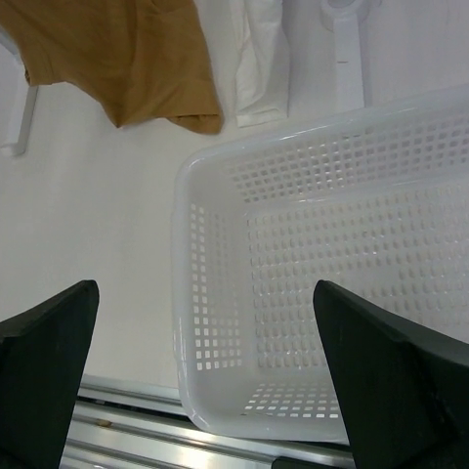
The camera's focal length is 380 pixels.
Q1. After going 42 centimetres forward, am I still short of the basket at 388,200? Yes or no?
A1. no

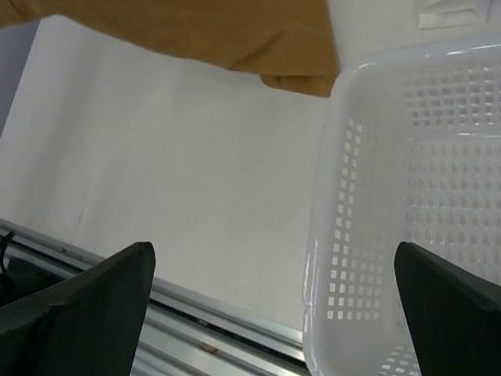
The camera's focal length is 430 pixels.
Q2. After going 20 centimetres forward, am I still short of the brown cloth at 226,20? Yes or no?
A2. yes

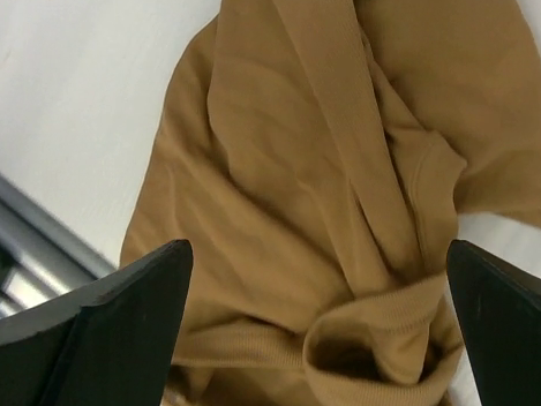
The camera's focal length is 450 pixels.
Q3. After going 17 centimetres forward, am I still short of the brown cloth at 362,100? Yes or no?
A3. no

